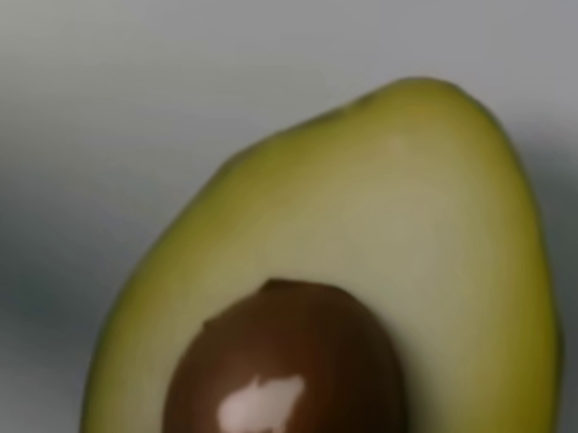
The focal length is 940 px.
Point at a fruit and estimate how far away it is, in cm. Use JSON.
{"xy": [319, 411], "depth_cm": 12.9}
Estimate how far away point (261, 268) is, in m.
0.143
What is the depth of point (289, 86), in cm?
16.7
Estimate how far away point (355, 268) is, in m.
0.142
